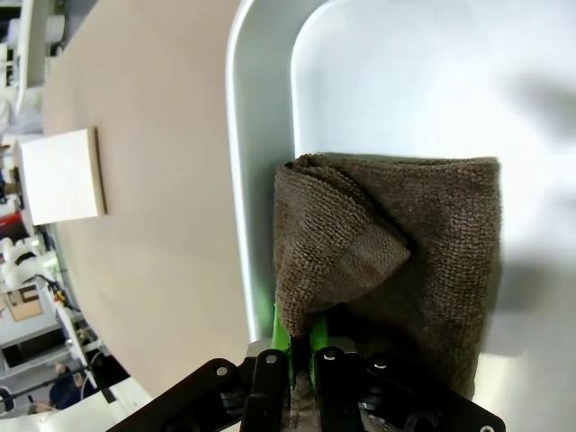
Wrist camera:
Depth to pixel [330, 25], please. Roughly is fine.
Around 5 inches.
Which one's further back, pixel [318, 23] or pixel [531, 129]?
Pixel [318, 23] is farther.
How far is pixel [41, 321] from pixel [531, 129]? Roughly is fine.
Best guess: 226 inches.
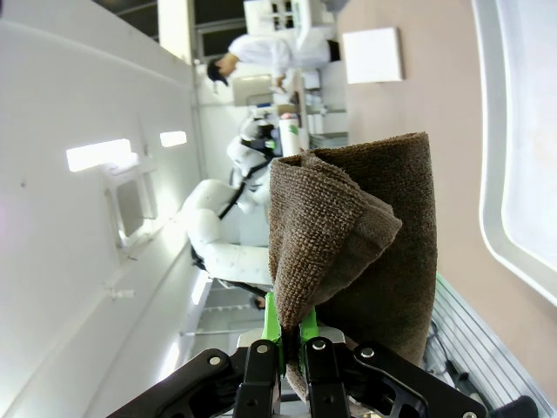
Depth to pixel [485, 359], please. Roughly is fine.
Around 20 inches.
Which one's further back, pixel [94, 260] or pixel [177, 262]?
Pixel [177, 262] is farther.
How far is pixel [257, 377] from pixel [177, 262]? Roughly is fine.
Best guess: 169 inches.
